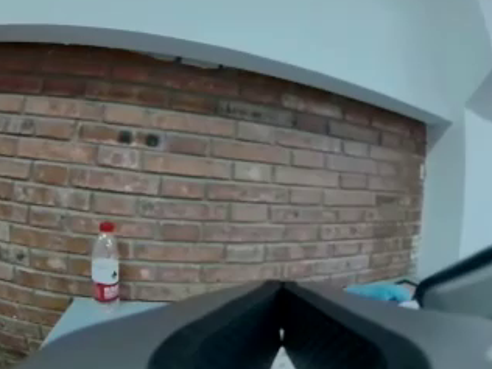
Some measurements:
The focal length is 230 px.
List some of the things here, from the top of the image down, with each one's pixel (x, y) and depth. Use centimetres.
1. plastic bottle: [105, 265]; 45.7 cm
2. blue cloth: [379, 291]; 63.8 cm
3. white desk: [83, 312]; 42.9 cm

